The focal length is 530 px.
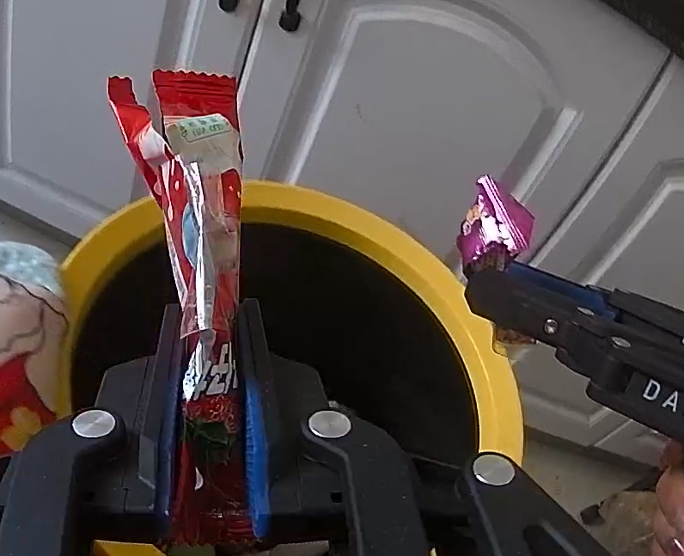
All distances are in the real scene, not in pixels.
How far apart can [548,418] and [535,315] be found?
763 millimetres

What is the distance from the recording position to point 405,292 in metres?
0.366

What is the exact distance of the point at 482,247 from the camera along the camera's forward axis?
7.69 inches

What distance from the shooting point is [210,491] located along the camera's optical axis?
0.092m

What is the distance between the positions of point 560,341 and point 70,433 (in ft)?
0.535

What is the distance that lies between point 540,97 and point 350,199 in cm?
24.5

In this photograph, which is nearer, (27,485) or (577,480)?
(27,485)

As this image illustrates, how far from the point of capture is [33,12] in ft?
1.574

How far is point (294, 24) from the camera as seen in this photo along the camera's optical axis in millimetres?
461

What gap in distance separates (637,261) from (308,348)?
0.442 meters

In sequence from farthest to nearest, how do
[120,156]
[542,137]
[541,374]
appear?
1. [541,374]
2. [120,156]
3. [542,137]

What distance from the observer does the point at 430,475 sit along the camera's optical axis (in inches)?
3.16

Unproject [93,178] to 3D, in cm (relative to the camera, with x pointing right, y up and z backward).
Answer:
(-33.3, 13.2, -64.8)

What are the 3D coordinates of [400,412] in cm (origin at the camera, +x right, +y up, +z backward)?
(4.6, -9.8, -38.2)

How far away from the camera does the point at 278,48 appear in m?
0.487

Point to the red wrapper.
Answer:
[201, 253]

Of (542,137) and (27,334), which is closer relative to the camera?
(27,334)

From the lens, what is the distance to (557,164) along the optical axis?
1.734 ft
